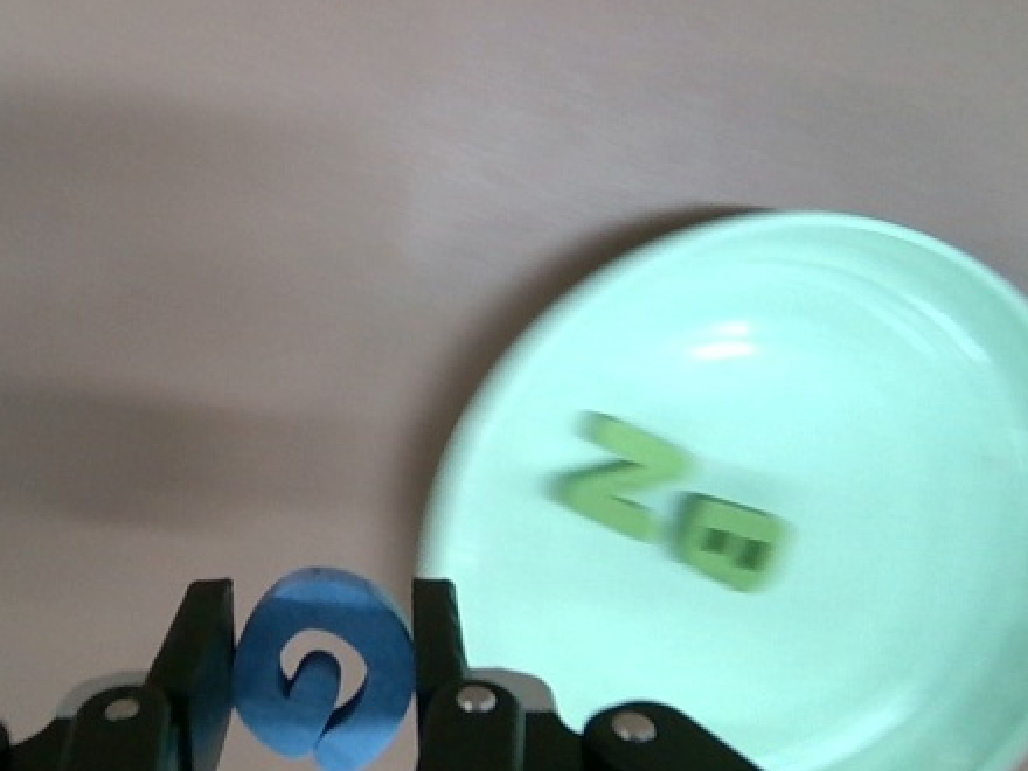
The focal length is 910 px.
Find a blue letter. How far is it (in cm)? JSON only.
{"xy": [321, 671], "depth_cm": 15.3}
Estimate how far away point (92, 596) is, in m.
0.254
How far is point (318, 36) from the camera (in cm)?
24.0
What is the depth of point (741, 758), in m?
0.102
